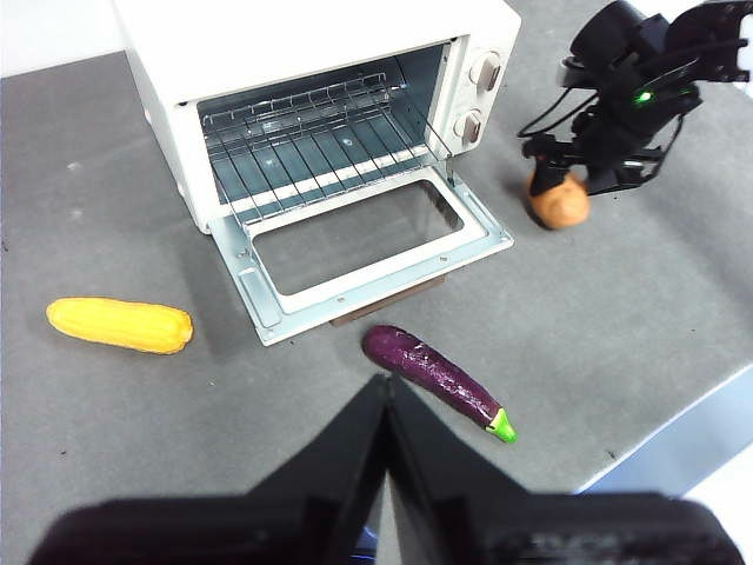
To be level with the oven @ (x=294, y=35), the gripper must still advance 42.2 cm.
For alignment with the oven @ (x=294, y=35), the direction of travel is left.
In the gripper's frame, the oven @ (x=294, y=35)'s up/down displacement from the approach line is 11.0 cm up.
